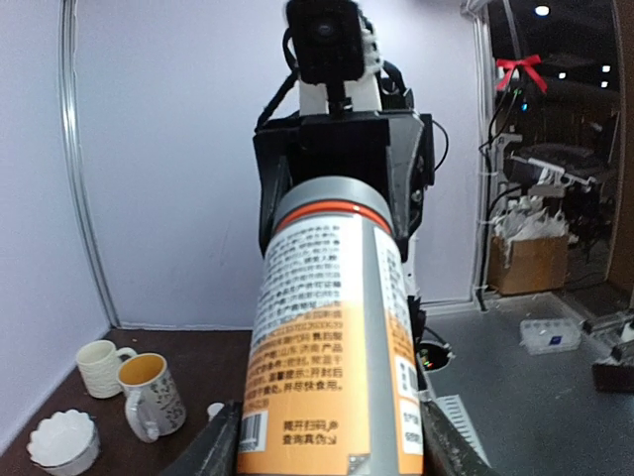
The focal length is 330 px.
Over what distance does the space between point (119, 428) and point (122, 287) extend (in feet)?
1.551

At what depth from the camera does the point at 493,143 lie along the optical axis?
0.657 m

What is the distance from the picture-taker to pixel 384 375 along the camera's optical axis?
0.252 ft

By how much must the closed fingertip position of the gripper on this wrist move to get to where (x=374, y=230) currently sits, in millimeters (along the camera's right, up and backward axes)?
(15, 59, -19)

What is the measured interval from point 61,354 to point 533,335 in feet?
3.498

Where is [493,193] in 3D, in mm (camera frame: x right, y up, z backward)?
(391, 127, -706)

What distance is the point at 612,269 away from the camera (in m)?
2.157

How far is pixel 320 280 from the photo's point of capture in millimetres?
94

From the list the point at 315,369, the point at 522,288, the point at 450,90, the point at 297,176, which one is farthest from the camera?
the point at 522,288

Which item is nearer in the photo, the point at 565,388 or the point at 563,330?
the point at 565,388

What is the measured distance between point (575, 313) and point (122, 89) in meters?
1.262

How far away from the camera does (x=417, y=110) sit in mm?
673

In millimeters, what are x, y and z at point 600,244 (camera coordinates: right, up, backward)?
(2895, 41, -2699)

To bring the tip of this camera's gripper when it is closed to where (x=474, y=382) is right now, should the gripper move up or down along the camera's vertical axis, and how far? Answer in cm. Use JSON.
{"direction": "down", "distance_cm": 18.8}

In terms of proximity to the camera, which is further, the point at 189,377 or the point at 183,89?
the point at 183,89

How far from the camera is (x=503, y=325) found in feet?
2.240

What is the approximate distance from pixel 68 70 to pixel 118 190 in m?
0.377

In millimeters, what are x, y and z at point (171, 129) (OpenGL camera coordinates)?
(-363, 279, -693)

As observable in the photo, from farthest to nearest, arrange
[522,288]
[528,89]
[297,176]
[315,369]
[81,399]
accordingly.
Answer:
[522,288] > [81,399] > [528,89] > [297,176] > [315,369]

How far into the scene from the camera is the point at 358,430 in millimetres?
65

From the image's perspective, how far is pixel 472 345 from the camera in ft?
2.079

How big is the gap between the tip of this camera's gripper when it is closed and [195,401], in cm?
55.5

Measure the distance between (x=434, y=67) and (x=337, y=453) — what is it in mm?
766

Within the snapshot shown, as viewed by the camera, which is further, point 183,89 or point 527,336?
point 183,89

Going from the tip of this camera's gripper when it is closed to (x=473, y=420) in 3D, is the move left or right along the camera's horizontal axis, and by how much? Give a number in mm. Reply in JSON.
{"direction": "right", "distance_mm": 232}

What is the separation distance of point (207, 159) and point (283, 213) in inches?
26.48

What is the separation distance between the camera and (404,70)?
644 mm
